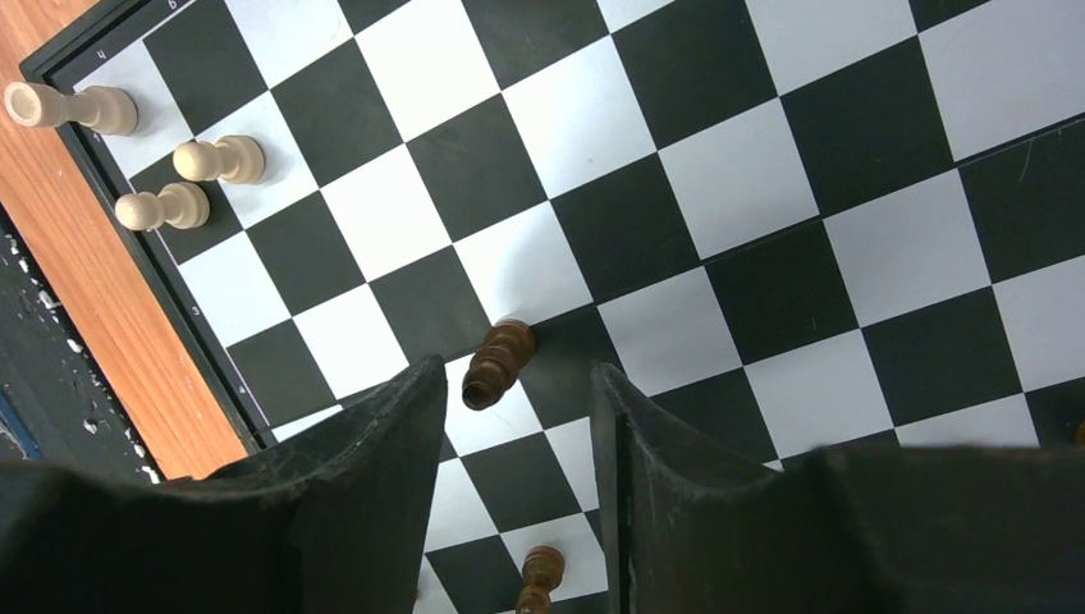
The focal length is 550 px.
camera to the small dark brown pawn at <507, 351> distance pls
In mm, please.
160
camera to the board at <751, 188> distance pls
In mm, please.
159
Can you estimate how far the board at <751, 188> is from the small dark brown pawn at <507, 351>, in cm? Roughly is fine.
9
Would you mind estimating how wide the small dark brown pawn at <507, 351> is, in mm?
13
